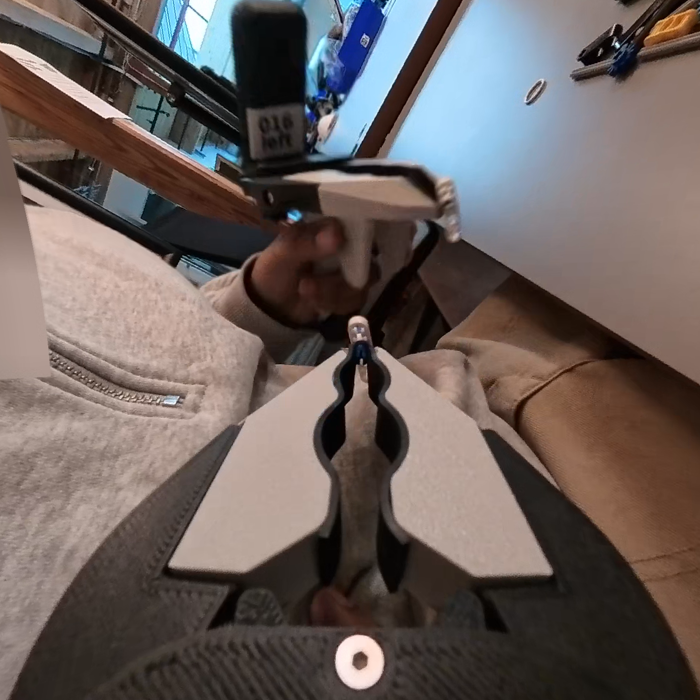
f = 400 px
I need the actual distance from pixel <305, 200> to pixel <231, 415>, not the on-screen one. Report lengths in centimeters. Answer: approx. 11.7 centimeters
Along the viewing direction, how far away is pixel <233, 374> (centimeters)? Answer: approx. 21.5 centimeters
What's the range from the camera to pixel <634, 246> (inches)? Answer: approx. 6.2 inches
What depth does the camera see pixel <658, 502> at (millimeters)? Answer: approx. 134 millimeters
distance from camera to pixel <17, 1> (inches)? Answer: approx. 139.4 inches
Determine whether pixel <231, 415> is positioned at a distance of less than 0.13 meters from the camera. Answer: no
